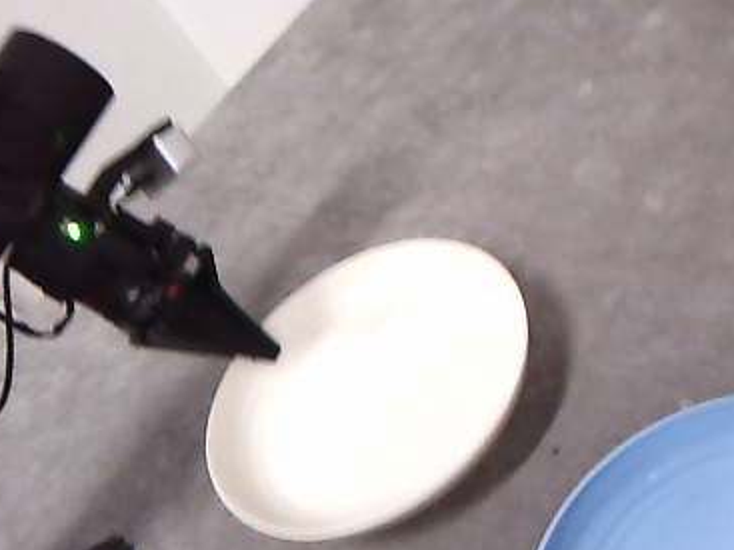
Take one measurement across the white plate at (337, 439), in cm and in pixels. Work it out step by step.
True span ~ 19.2 cm
Opposite edges: (241, 519), (497, 263)
Span in pixels = sqrt((497 - 241)**2 + (519 - 263)**2) = 362 px
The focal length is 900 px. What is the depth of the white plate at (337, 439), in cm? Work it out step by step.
Depth = focal length * true span / span in pixels = 900 * 19.2 / 362 = 47.7 cm
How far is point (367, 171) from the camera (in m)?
0.675
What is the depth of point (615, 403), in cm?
44.6
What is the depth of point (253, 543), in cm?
50.3
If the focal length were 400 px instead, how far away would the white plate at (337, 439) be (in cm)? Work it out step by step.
Depth = focal length * true span / span in pixels = 400 * 19.2 / 362 = 21.2 cm
